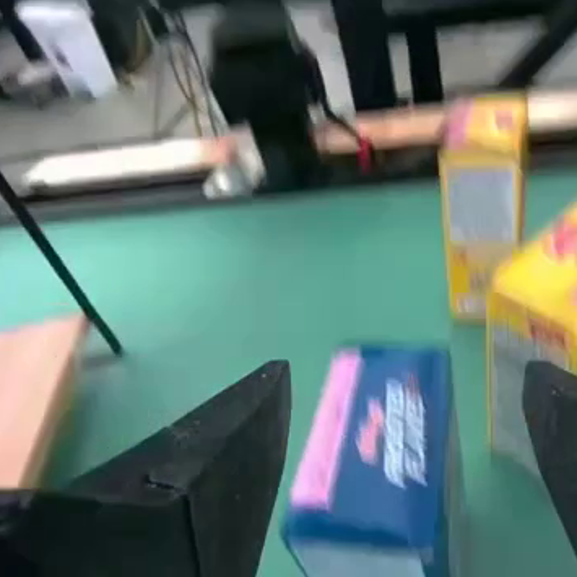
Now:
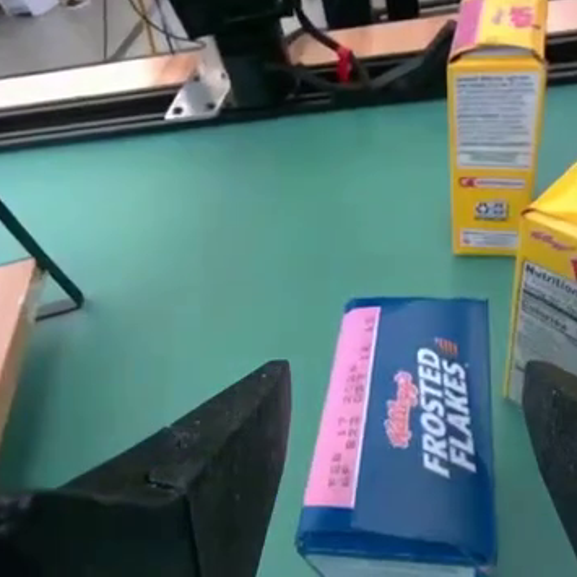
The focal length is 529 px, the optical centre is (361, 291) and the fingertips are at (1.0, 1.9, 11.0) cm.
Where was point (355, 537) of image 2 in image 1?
[327, 528]
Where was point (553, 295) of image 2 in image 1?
[515, 350]
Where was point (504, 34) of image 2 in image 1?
[487, 137]
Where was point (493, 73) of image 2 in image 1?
[478, 168]
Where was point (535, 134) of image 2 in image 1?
[517, 217]
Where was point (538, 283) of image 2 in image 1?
[503, 340]
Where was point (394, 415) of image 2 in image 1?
[365, 438]
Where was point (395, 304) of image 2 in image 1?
[376, 353]
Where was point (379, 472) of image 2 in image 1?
[350, 479]
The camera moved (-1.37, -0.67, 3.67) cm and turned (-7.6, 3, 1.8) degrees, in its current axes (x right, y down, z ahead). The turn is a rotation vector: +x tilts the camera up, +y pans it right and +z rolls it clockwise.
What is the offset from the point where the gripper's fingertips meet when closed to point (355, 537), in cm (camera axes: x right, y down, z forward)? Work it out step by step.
Same point in image 1: (327, 528)
Lens distortion: small
With the camera's turn undone = (327, 528) rotated by (7.6, -3, -1.8) degrees = (307, 450)
Parallax in y = 450 − 537 = -87 px
Pixels from centre = 450 − 291 = 159 px
Depth = (focal length × move down − pixels from centre × move ahead) / parallax = (529 × (-0.67) − 159 × 3.67) / (-87) = (-354.43 − 583.53) / (-87) = -937.96 / (-87) = 10.8 cm
Right of the camera = (x − centre x) × depth / focal length = (355 − 361) × 10.8 / 529 = -0.1 cm
Down from the camera = (y − centre y) × depth / focal length = (537 − 291) × 10.8 / 529 = 5.0 cm
Offset = (right, down, depth) − fingertips = (-0.1, 5.0, 10.8) − (1.0, 1.9, 11.0) = (-1.1, 3.1, -0.2) cm
If I closed now, would that point be between the fingertips? no
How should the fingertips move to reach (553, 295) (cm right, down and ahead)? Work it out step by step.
Same point in image 1: (515, 350)
Lens distortion: small
With the camera's turn undone = (515, 350) rotated by (7.6, -3, -1.8) degrees = (485, 275)
Parallax in x = 485 − 553 = -68 px
Pixels from centre = 485 − 361 = 124 px
Depth = (focal length × move right − pixels from centre × move ahead) / parallax = (529 × (-1.37) − 124 × 3.67) / (-68) = (-724.73 − 455.08) / (-68) = -1179.81 / (-68) = 17.4 cm
Right of the camera = (x − centre x) × depth / focal length = (553 − 361) × 17.4 / 529 = 6.3 cm
Down from the camera = (y − centre y) × depth / focal length = (295 − 291) × 17.4 / 529 = 0.1 cm
Offset = (right, down, depth) − fingertips = (6.3, 0.1, 17.4) − (1.0, 1.9, 11.0) = (5.3, -1.8, 6.4) cm
If I closed now, would that point be between the fingertips? no
